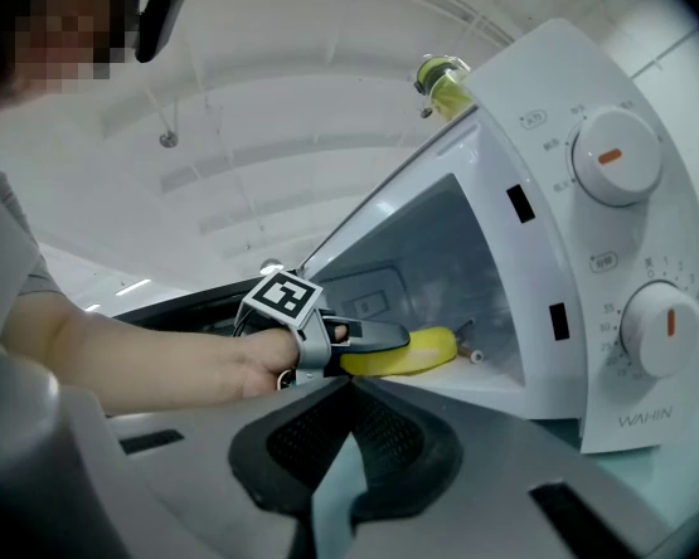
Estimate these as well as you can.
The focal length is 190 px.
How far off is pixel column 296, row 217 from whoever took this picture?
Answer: Approximately 454 centimeters.
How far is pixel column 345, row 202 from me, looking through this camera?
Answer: It's 471 centimeters away.
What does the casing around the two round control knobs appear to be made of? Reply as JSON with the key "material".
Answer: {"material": "plastic"}
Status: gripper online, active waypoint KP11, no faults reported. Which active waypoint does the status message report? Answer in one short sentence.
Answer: The active waypoint is KP11.
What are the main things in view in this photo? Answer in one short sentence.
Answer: The photo shows a white microwave, a yellow object inside it, a person's arm, a black-and-white square marker and gripper jaws.
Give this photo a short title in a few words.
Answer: Reaching into a white microwave
